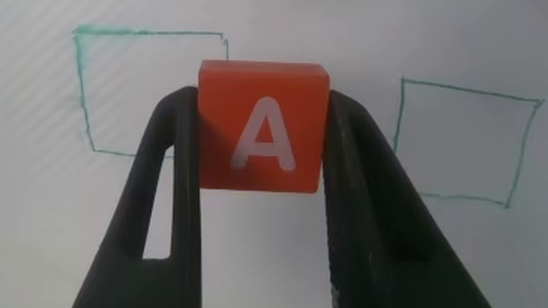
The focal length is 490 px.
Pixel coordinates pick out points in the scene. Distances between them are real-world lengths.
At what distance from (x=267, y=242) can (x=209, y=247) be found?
0.024 meters

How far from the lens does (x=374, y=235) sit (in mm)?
85

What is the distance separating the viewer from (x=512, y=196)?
20.4cm

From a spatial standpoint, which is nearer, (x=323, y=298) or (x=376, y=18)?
(x=376, y=18)

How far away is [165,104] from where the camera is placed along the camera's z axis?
0.116 metres

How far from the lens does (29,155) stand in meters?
0.187

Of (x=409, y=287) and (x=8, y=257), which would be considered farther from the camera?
(x=8, y=257)

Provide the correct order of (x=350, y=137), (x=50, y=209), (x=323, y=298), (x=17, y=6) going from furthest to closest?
1. (x=323, y=298)
2. (x=50, y=209)
3. (x=17, y=6)
4. (x=350, y=137)

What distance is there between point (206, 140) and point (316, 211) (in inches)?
3.73

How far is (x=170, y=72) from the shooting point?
18.0 cm

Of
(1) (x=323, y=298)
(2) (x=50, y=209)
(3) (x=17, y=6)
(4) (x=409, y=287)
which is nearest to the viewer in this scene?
(4) (x=409, y=287)

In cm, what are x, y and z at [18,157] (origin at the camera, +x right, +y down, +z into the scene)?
(-10.3, 0.1, 18.7)

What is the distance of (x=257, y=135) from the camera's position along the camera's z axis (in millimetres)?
117

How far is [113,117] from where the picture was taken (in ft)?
0.603

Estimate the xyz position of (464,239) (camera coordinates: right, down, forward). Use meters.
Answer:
(0.077, 0.035, 0.209)

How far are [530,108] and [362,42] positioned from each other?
2.71 inches

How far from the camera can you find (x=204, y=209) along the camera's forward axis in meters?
0.199

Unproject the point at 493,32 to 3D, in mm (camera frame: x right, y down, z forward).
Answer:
(78, -44, 182)

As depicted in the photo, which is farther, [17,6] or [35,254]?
[35,254]

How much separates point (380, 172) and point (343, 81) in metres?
0.089

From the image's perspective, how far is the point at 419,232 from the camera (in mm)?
89

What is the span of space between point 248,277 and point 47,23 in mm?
130

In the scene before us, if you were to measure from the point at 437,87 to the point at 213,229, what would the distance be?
4.05 inches
